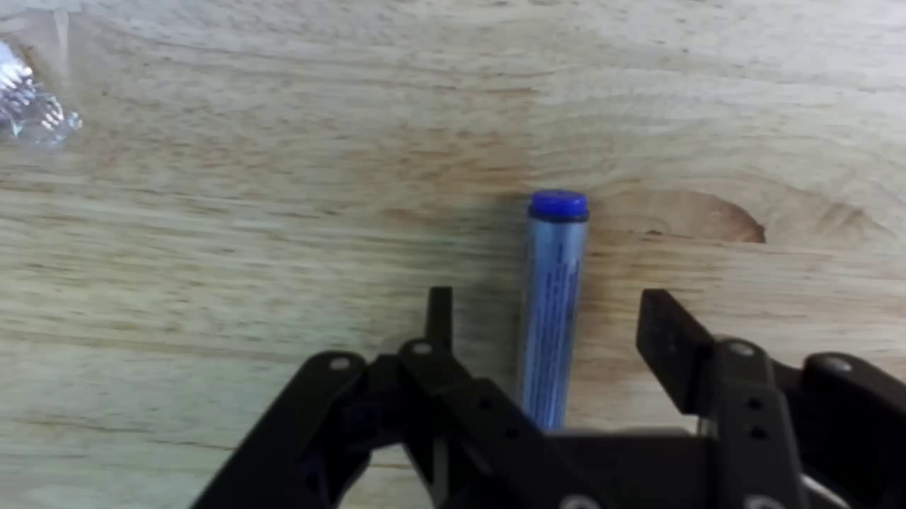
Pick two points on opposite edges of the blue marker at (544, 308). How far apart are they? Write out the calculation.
Real size ≈ 1.7 cm
Edges: (522, 307), (575, 311)
Size in the image = √((575 - 522)² + (311 - 307)²) = 53 px
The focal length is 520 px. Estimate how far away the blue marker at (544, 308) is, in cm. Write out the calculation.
Distance from the camera = focal length · real size / size in the image = 520 · 1.7 / 53 = 16.7 cm
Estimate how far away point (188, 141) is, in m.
0.163
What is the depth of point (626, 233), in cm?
17.3
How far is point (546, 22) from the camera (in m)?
0.153
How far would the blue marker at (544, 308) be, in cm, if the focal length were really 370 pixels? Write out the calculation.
Distance from the camera = focal length · real size / size in the image = 370 · 1.7 / 53 = 11.9 cm
